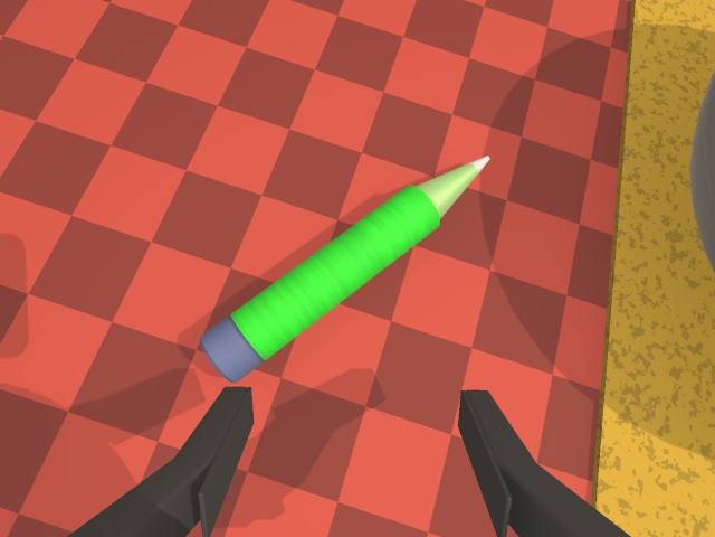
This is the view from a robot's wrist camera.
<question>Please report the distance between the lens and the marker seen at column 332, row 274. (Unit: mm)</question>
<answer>123 millimeters</answer>
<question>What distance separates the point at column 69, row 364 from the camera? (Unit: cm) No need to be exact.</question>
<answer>13 centimeters</answer>
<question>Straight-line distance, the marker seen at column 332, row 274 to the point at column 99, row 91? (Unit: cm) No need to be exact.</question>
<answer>12 centimeters</answer>
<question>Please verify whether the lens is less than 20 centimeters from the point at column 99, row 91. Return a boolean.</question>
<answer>True</answer>
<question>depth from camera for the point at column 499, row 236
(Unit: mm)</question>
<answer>150 millimeters</answer>
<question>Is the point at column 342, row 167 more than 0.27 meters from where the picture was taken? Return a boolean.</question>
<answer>False</answer>
